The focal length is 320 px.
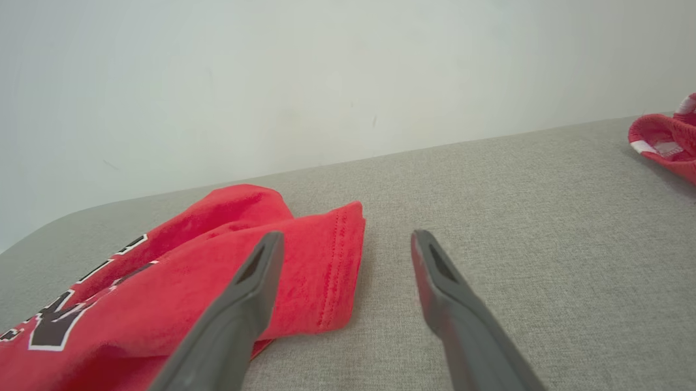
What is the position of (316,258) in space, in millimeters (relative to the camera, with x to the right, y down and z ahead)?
(-18, 37, 185)

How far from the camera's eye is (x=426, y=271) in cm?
8.9

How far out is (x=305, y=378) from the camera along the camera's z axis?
16.2 centimetres

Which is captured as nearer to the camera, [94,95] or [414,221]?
[414,221]

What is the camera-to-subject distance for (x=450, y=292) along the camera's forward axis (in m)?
0.079

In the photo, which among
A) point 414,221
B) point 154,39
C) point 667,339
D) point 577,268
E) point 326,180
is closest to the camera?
point 667,339

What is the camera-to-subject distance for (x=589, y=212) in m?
0.217

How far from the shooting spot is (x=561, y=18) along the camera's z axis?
0.452 m

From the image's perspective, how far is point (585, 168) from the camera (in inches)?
10.47

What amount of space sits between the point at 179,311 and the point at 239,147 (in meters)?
0.483

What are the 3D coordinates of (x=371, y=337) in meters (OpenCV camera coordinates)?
(0.013, 0.080, 0.172)

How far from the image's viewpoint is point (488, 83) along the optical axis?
0.503 m

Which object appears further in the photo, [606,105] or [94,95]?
[94,95]

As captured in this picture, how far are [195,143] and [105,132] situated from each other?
7.31 inches

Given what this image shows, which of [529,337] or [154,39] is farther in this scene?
[154,39]

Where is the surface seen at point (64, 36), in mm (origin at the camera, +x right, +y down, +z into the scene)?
(-488, -273, 574)

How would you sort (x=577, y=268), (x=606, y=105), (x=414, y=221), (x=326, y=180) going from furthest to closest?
(x=606, y=105) > (x=326, y=180) > (x=414, y=221) > (x=577, y=268)

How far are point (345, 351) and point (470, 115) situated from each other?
0.462 meters

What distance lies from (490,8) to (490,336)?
0.519 metres

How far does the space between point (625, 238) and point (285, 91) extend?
501 mm

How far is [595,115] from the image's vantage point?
49.5 cm

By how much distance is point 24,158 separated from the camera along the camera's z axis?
0.695 meters

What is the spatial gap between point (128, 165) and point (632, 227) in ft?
2.595
